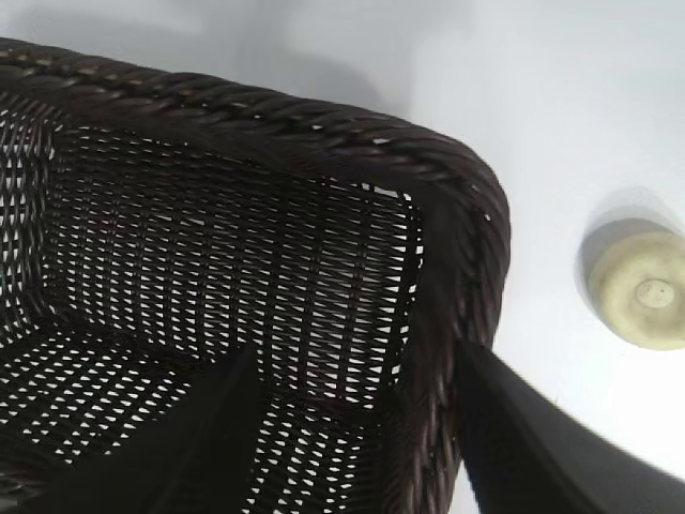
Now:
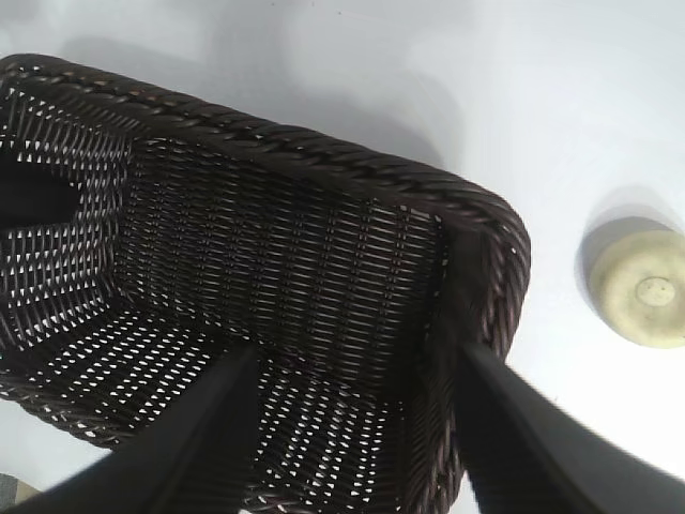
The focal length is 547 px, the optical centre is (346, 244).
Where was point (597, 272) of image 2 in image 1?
[597, 274]
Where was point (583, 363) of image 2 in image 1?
[583, 364]
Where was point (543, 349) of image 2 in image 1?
[543, 350]
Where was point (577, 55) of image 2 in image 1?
[577, 59]
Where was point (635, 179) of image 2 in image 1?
[634, 182]
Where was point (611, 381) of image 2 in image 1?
[611, 382]
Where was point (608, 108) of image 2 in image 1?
[608, 112]
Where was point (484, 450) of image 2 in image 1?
on the gripper
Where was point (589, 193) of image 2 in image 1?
[589, 196]
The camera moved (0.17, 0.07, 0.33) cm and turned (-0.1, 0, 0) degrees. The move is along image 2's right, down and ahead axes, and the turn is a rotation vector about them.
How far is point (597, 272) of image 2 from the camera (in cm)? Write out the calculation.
Match in image 1: (597, 274)
Lens distortion: small
Corrected for the turn = (597, 274) rotated by (0.1, 0, 0) degrees = (597, 273)
Shift in y = 273 - 272 = 1 px, too small to triangulate
Depth by eye ≈ 29.5 cm
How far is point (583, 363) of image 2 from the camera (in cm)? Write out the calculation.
Match in image 1: (583, 364)
Lens distortion: small
Corrected for the turn = (583, 364) rotated by (0.1, 0, 0) degrees = (583, 363)
Shift in x = 583 - 583 = 0 px, too small to triangulate
Depth by eye ≈ 31.0 cm
